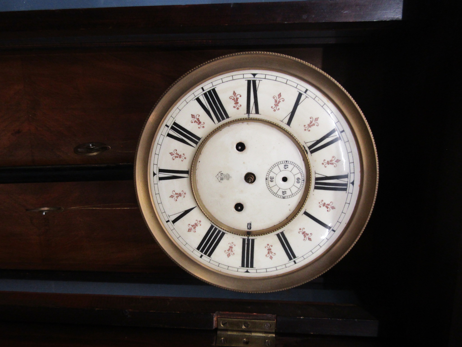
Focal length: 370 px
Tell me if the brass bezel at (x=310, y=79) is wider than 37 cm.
No.
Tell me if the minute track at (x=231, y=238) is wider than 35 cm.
No.
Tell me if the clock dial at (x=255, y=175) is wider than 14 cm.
Yes.
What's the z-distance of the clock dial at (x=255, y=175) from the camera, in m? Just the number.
0.300
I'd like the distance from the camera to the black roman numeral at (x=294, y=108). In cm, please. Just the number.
29.5
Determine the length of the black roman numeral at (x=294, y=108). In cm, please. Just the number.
3.1
